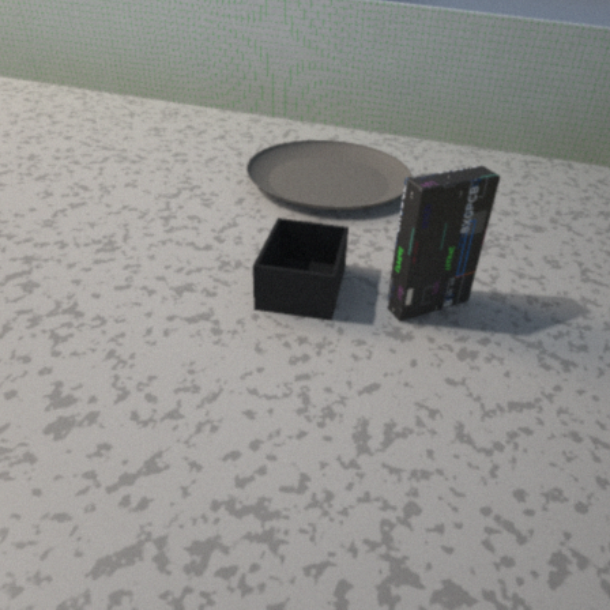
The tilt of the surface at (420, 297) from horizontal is 90 degrees.
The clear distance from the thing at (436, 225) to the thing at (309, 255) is 40 mm.
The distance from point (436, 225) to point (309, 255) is 133 mm.
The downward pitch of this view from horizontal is 37 degrees.
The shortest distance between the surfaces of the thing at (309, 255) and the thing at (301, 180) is 81 mm.
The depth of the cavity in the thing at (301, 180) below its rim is 13 mm.
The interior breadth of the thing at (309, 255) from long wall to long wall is 55 mm.
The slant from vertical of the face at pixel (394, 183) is 72 degrees.
